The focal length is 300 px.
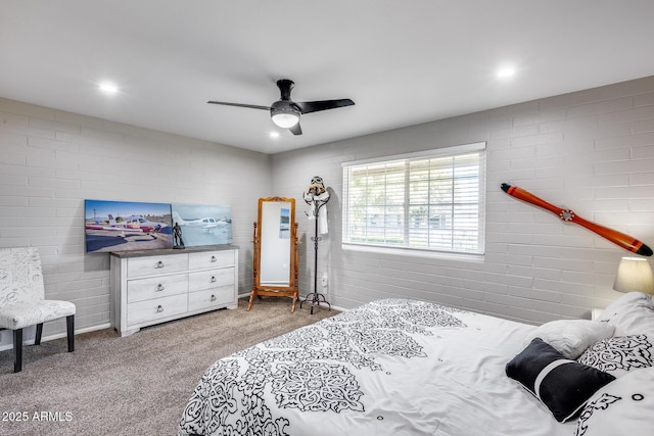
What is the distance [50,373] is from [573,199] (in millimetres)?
4908

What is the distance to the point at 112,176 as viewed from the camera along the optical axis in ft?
12.4

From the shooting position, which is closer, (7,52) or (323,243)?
(7,52)

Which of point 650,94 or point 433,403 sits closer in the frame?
point 433,403

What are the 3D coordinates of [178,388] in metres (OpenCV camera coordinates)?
(-1.20, 1.37, 2.40)

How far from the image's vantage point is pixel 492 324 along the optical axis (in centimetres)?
224

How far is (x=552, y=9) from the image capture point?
1.69 meters

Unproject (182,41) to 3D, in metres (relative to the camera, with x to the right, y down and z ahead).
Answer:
(-0.98, -1.20, 2.03)

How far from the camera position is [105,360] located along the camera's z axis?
2.84 m

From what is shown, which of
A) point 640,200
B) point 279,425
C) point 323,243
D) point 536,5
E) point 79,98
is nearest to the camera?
point 279,425

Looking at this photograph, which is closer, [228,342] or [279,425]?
[279,425]

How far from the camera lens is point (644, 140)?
8.02 feet

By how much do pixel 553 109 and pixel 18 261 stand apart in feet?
18.0

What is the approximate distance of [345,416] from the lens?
3.90 ft

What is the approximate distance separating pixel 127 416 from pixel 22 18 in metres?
2.64

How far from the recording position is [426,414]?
1.20m

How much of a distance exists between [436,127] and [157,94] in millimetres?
3045

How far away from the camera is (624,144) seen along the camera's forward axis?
99.1 inches

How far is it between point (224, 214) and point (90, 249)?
180 centimetres

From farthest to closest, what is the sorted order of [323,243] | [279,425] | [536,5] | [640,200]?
[323,243] → [640,200] → [536,5] → [279,425]

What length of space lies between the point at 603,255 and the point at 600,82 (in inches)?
58.6

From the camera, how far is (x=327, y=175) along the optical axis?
466 cm

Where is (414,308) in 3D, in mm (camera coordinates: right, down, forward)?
(751, 782, 2570)
